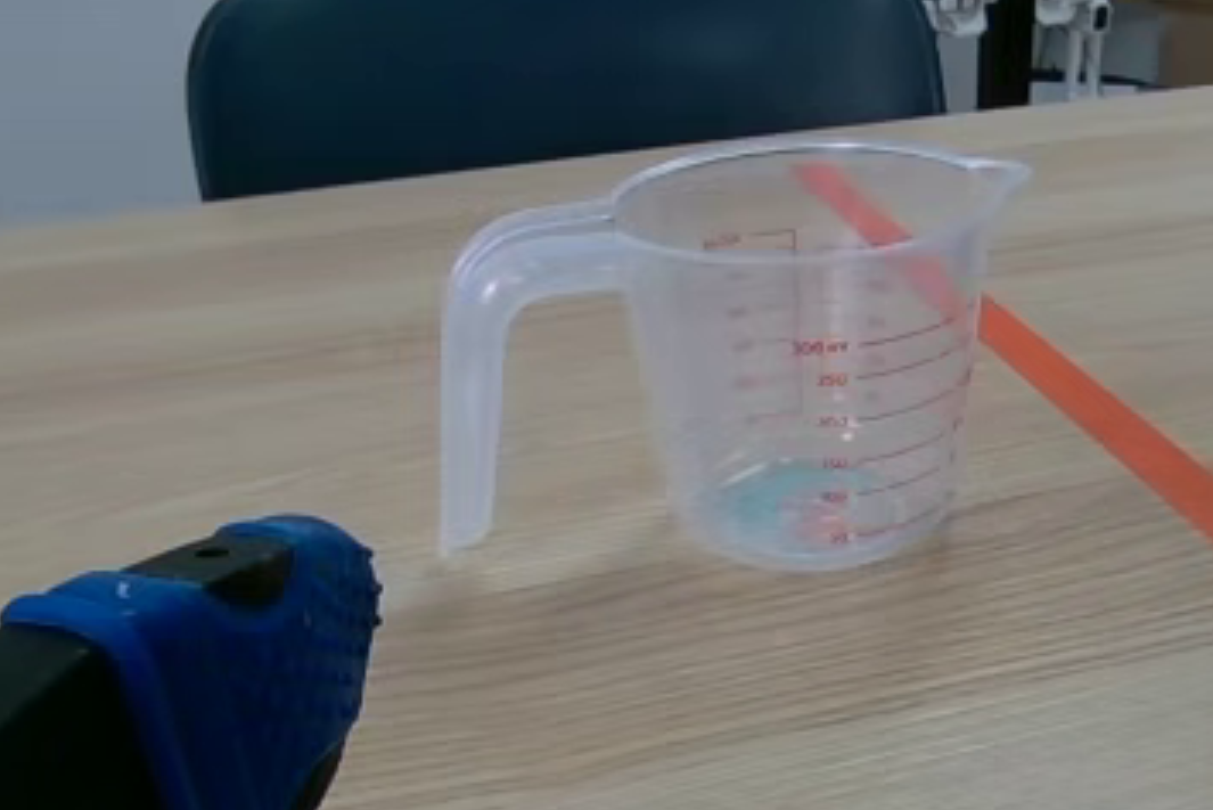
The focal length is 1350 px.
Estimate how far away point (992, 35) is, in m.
1.997
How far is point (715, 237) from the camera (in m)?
0.350
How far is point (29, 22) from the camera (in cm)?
152.2
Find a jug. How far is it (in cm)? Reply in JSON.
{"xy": [794, 278], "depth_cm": 27.6}
